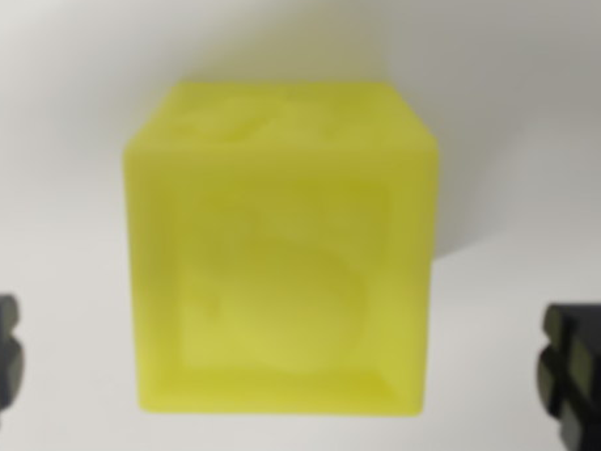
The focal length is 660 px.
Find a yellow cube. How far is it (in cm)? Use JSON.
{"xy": [283, 198], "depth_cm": 11.7}
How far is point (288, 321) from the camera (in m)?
0.12
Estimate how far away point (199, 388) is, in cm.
12.5
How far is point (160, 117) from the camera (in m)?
0.13
